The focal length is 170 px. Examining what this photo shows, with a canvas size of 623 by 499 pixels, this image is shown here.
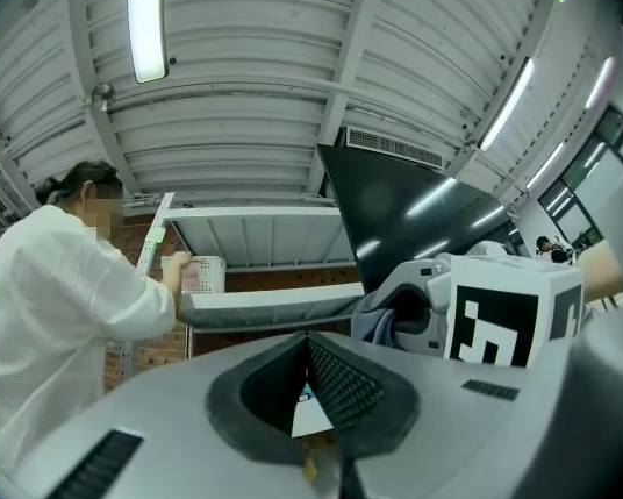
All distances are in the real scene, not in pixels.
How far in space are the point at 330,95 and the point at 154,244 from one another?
5.033ft

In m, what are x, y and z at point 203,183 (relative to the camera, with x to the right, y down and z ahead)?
(-1.141, -0.708, 1.614)

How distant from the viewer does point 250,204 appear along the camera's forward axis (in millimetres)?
1619

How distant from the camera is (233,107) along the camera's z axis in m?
1.11

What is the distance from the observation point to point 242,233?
0.91 meters

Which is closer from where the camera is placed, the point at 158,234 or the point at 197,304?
the point at 197,304

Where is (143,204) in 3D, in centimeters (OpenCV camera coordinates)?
(-156.4, -42.1, 121.5)

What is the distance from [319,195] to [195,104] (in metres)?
1.43

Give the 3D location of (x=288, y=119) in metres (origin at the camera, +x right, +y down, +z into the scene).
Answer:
(-0.186, -1.128, 1.300)

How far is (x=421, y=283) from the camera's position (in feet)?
0.50

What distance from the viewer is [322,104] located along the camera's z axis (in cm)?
123.4

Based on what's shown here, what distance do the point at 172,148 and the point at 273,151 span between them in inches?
38.47

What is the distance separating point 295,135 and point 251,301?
150.9 cm

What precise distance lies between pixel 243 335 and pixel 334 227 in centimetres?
92.5

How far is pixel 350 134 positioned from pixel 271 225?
3.441ft

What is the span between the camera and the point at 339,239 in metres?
1.16

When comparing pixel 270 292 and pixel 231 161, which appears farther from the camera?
pixel 231 161

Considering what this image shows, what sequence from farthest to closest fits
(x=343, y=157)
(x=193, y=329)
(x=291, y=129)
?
(x=291, y=129) → (x=193, y=329) → (x=343, y=157)

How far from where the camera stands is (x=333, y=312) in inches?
43.03

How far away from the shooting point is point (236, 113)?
45.58 inches

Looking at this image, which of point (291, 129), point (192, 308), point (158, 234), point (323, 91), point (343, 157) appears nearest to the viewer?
point (343, 157)

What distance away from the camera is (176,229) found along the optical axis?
77.3cm

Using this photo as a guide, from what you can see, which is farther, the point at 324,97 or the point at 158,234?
the point at 324,97
